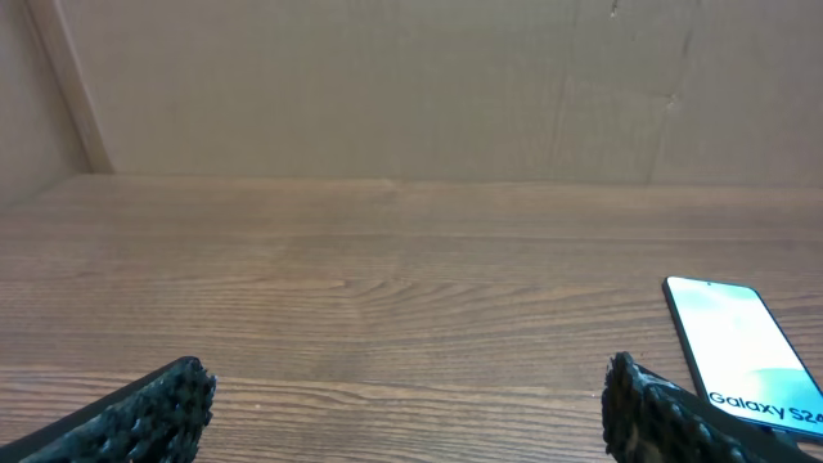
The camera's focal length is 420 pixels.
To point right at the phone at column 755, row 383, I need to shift twenty-four centimetres to the right and fifteen centimetres down.
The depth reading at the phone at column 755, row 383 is twenty-nine centimetres.
